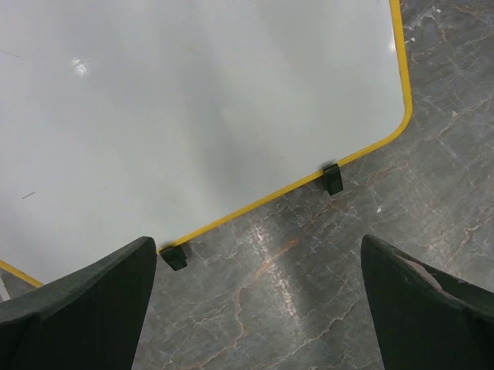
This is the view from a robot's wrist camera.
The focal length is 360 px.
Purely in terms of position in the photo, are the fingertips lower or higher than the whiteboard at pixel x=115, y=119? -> Lower.
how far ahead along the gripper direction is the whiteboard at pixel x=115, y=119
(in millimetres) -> Around 104 mm.
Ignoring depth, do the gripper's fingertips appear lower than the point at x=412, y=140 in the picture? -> Yes.
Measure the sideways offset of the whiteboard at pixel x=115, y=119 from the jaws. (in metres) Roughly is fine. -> Left by 0.09 m.
